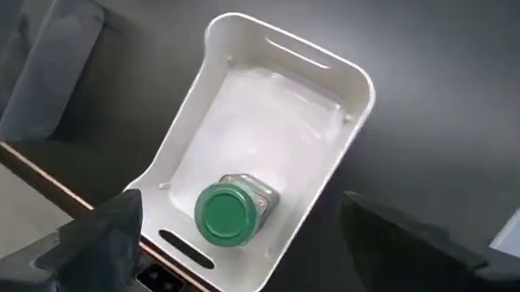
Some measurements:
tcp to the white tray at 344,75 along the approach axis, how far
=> 163 millimeters
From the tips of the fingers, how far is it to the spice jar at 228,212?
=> 115 millimeters
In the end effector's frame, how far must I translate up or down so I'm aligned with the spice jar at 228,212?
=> 62 millimeters down
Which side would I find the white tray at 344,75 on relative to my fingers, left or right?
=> right
